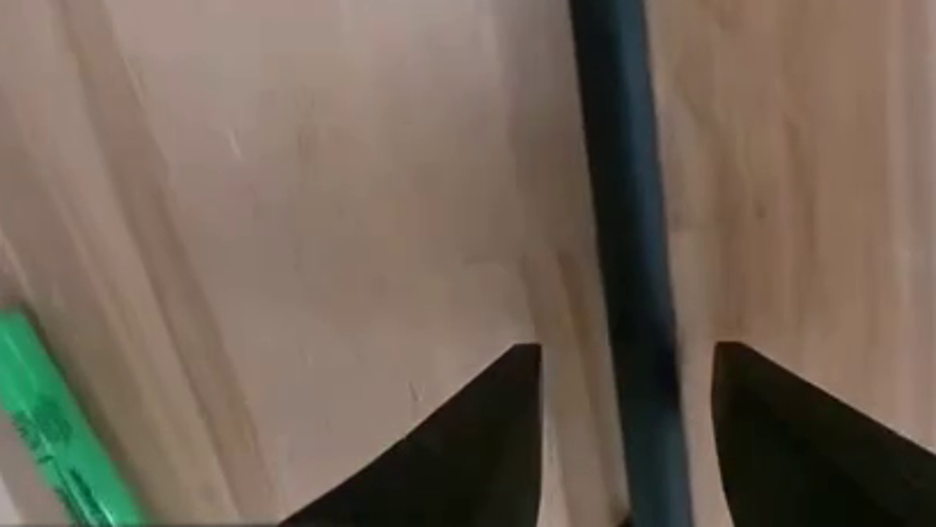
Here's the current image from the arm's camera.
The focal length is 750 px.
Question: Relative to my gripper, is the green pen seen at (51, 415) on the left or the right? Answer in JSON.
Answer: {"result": "left"}

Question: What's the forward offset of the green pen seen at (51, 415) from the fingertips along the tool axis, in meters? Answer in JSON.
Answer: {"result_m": 0.012}

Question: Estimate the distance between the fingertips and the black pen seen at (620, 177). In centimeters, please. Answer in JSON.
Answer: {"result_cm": 2.9}

